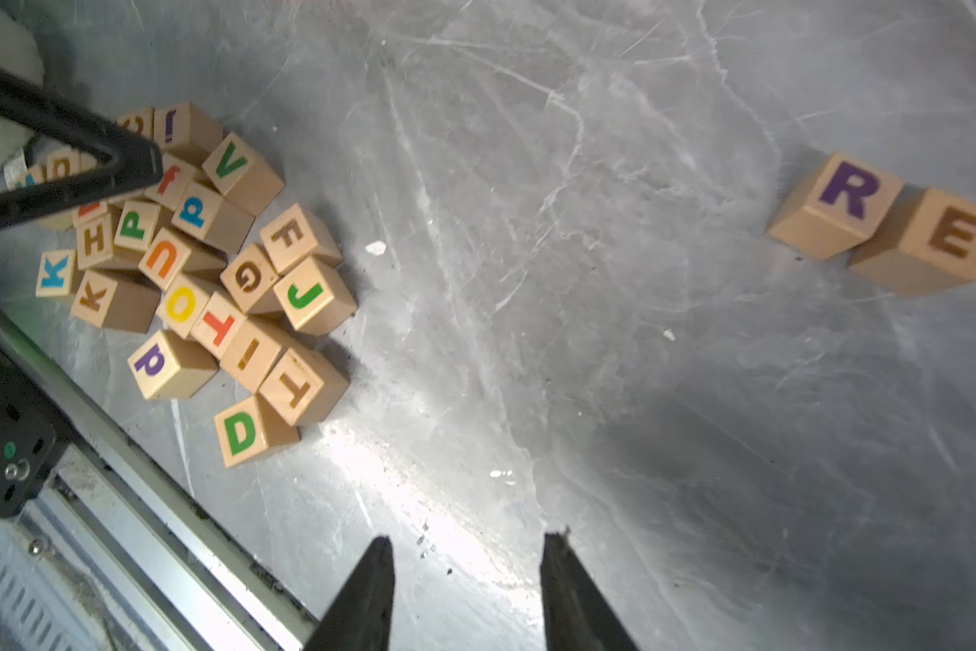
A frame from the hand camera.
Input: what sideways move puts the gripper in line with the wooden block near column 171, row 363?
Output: 6.8 inches left, approximately.
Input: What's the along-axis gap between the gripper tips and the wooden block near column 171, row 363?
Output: 5.4 inches forward.
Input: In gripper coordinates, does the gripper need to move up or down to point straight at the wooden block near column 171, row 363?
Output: Move the gripper down.
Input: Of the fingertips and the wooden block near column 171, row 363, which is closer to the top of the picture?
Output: The wooden block near column 171, row 363 is closer to the top edge than the fingertips.
